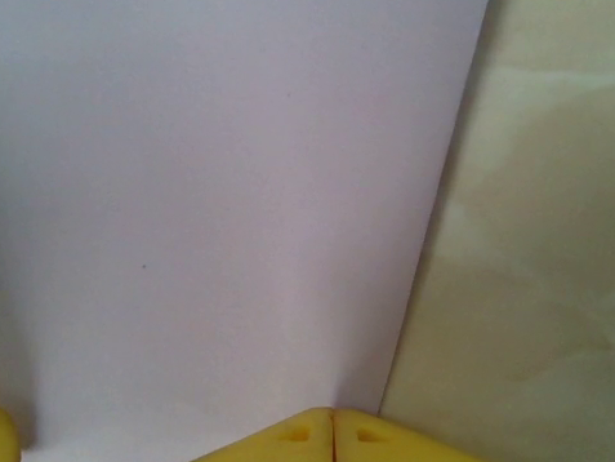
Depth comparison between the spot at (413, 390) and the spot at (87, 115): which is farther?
spot at (87, 115)
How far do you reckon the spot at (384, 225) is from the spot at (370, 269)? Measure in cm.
0.8
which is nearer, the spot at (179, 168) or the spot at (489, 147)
spot at (489, 147)
